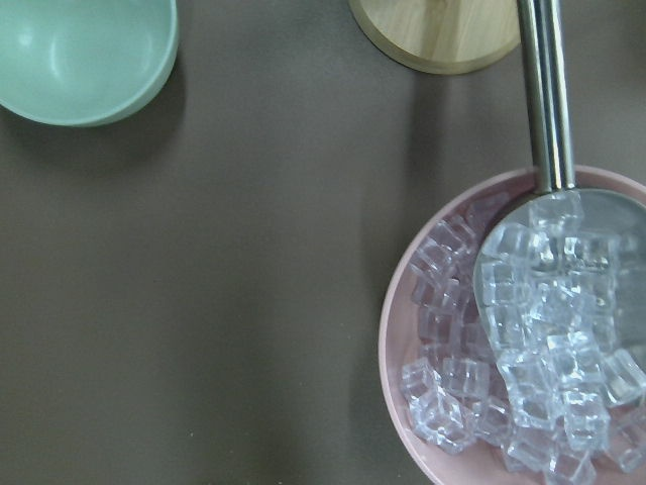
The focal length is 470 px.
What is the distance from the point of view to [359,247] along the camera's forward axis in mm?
347

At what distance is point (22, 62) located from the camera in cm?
31.6

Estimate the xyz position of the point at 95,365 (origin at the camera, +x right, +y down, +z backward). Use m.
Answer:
(-0.167, 0.091, -0.341)

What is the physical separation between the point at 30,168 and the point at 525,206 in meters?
0.336

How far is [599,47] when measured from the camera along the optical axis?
0.353 meters

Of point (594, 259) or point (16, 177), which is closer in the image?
point (594, 259)

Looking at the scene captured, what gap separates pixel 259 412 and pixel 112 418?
107mm

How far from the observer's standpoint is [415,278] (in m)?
0.321

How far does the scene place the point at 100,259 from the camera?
0.341 meters

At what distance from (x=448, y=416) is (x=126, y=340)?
9.06 inches

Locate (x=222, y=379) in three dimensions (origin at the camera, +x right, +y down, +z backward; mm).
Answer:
(-75, 102, -344)

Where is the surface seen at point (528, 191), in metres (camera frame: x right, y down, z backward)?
(0.109, -0.026, -0.250)

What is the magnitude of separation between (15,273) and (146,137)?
0.450 ft

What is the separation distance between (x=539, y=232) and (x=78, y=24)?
13.48 inches

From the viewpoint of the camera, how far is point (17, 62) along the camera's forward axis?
1.029 feet

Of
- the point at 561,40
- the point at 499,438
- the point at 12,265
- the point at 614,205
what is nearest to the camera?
the point at 561,40

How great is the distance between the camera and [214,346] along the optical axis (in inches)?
13.53

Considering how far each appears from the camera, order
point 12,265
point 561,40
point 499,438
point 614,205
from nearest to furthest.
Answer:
point 561,40 < point 614,205 < point 499,438 < point 12,265

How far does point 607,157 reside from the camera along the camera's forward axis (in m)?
0.353

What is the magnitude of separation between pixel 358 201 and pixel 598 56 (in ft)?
0.701

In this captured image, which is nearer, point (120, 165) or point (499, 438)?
point (499, 438)

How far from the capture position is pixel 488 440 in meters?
0.293

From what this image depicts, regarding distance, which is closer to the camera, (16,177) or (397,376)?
(397,376)
